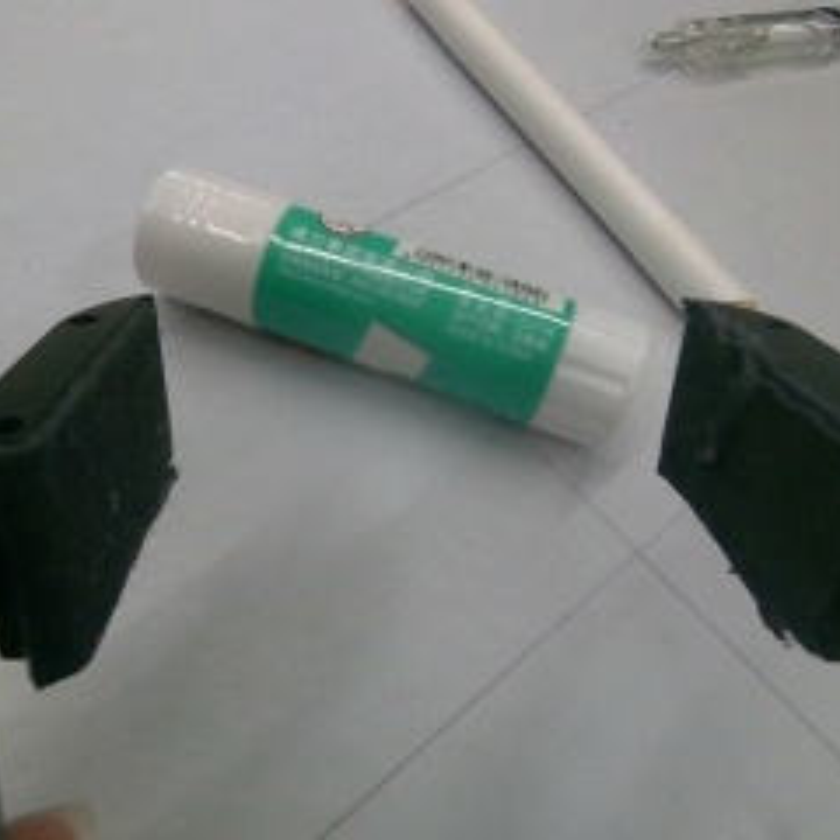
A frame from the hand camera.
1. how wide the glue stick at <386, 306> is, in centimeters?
2.4 centimeters
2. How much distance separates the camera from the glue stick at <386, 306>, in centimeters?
13.7 centimeters
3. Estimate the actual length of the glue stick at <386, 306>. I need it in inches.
3.8 inches
